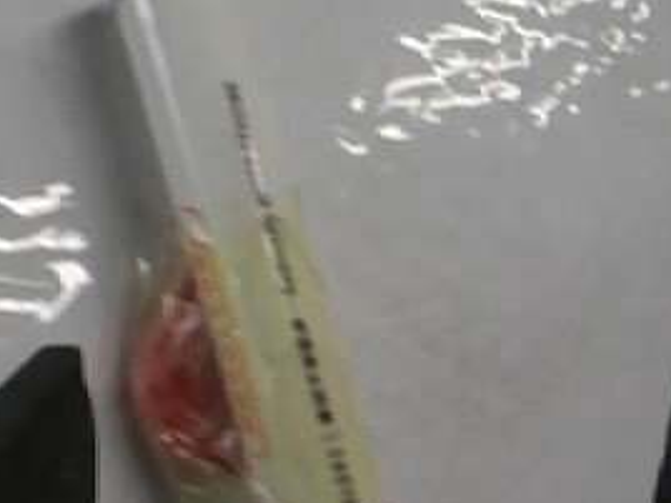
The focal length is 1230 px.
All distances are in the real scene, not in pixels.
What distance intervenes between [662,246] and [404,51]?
6.8 cm

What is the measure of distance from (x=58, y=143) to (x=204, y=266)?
0.029m

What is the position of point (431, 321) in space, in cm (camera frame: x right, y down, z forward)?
(1.6, 1.2, 21.3)

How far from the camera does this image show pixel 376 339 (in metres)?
0.208

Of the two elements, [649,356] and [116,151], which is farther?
[649,356]

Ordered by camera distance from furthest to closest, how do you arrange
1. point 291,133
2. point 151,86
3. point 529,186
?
point 529,186, point 291,133, point 151,86

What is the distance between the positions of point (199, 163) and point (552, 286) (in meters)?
0.082

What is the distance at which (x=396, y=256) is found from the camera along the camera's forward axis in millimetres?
210

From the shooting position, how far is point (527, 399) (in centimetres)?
22.4

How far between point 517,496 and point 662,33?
93mm

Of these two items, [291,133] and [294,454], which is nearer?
[294,454]

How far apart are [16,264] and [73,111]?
2.3 centimetres

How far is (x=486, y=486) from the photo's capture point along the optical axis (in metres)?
0.219

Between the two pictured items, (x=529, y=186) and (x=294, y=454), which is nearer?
(x=294, y=454)

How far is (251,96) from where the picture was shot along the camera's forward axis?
0.575 ft

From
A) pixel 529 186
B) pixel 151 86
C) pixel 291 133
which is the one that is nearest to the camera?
pixel 151 86

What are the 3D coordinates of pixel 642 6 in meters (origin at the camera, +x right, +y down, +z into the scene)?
(0.061, -0.048, 0.238)

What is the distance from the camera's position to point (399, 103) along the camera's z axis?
0.690ft

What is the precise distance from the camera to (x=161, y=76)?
6.70 inches

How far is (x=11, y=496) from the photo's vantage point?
0.092 metres

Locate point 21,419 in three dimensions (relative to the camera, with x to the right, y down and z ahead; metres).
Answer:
(-0.024, 0.012, 0.098)

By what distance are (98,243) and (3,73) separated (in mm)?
28

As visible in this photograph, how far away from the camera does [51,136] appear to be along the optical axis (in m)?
0.181
